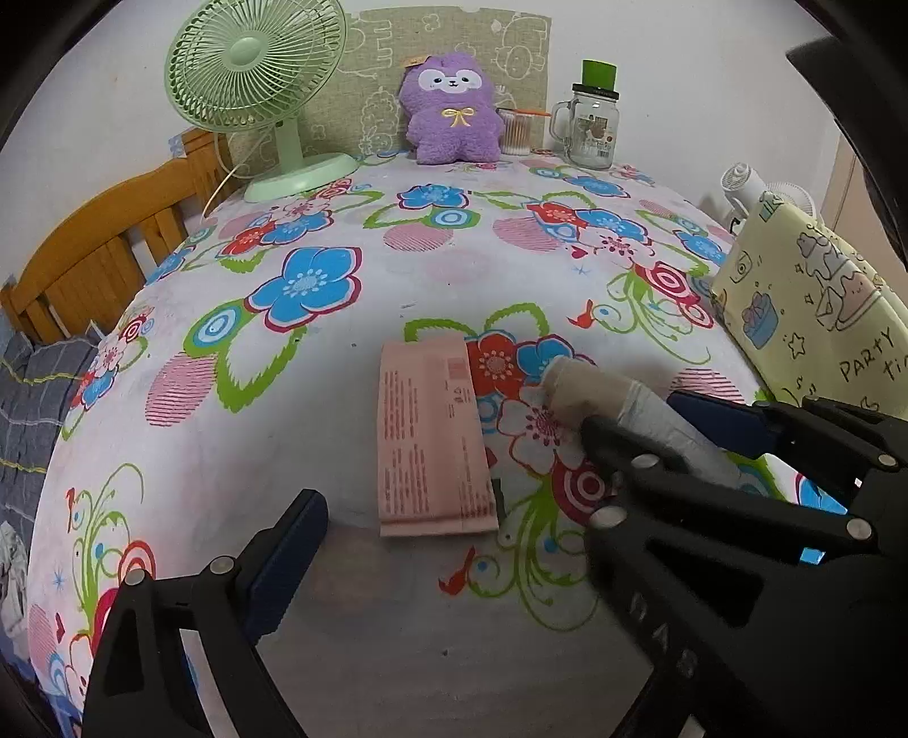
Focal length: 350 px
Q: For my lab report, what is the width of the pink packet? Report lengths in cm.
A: 4 centimeters
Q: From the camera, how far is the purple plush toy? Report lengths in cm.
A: 34 centimeters
